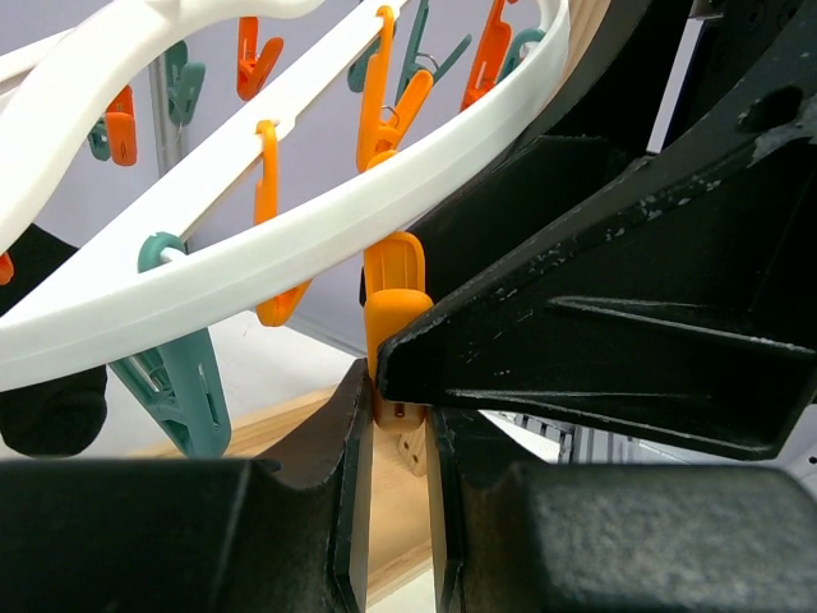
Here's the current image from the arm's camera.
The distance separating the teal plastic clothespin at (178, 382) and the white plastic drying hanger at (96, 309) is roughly 3 cm.
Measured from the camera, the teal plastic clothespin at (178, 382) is 12 cm away.
